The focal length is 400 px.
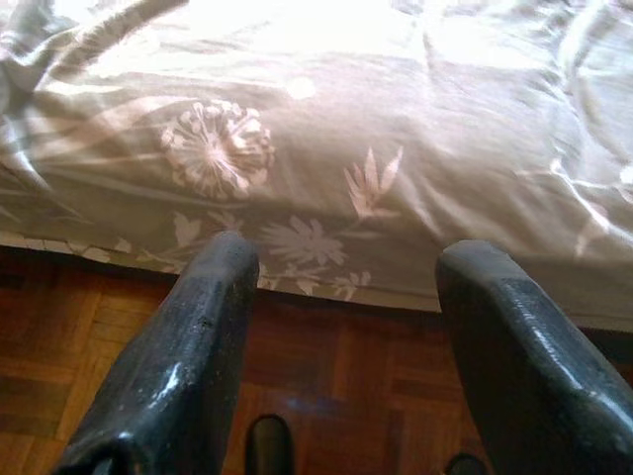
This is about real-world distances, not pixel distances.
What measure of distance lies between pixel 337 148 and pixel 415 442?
0.565 metres

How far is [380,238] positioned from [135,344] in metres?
0.313

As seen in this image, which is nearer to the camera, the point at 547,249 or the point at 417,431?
the point at 547,249

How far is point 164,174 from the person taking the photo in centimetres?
32.8

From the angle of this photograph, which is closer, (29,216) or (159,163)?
(159,163)

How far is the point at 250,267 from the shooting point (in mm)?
94

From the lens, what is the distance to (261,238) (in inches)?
15.55

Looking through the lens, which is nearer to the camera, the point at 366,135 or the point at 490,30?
the point at 366,135

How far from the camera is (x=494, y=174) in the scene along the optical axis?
1.097 ft

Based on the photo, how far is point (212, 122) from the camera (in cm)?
32.1

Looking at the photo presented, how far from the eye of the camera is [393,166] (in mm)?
330

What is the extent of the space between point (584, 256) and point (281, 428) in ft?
1.691

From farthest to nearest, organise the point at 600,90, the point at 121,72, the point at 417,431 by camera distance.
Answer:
the point at 417,431, the point at 600,90, the point at 121,72

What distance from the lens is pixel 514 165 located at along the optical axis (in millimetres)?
337

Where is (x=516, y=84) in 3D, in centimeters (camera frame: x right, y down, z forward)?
(18.3, -13.8, 36.2)

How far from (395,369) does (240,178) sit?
1.679 feet

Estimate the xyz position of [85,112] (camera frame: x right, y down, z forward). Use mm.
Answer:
(-182, -97, 315)

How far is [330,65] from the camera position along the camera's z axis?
0.342 metres

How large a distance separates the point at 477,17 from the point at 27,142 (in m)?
0.414

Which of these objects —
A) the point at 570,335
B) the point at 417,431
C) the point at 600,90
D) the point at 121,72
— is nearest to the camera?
the point at 570,335

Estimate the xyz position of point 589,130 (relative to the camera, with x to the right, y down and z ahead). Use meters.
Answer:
(0.249, -0.095, 0.358)

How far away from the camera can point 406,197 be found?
13.12 inches

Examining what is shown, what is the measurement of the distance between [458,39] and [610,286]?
0.902ft
